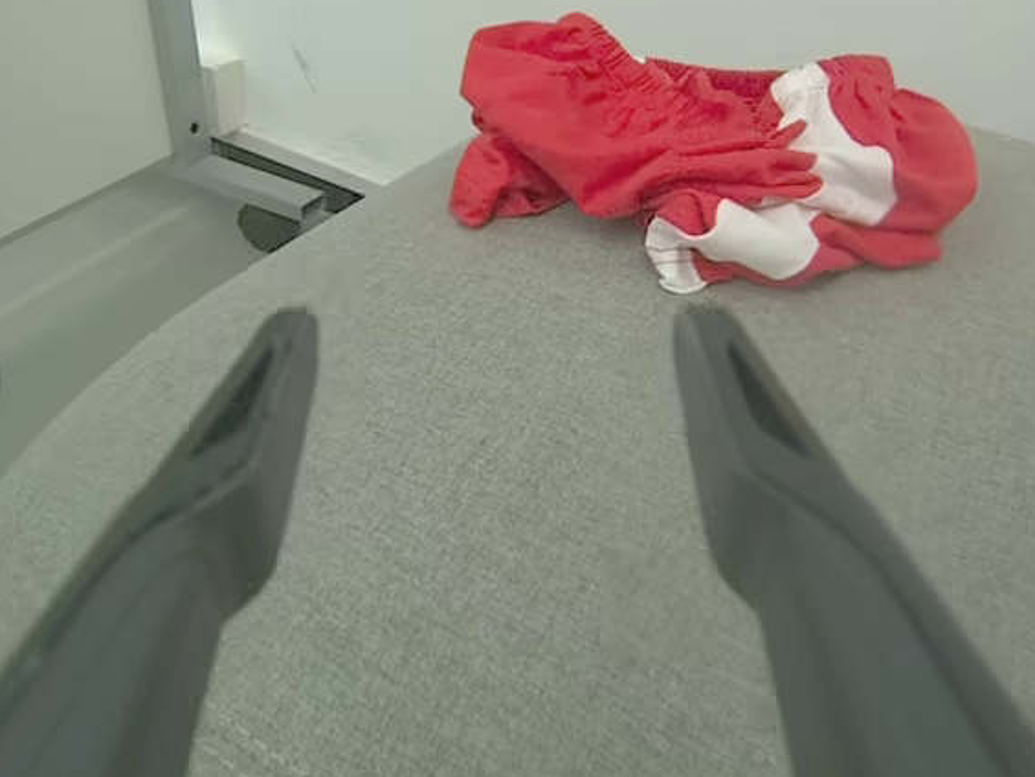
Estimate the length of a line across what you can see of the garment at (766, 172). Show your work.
True size ≈ 19.8 cm
Endpoints: (479, 132), (970, 201)
Apparent size = √((970 - 479)² + (201 - 132)²) = 496 px
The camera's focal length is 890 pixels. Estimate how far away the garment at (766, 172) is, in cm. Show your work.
Distance = focal length × true size / apparent size = 890 × 19.8 / 496 = 35.5 cm
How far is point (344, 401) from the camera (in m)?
0.298
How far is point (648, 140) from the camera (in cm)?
35.9
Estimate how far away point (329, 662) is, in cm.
22.9
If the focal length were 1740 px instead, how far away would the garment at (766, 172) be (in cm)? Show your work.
Distance = focal length × true size / apparent size = 1740 × 19.8 / 496 = 69.5 cm
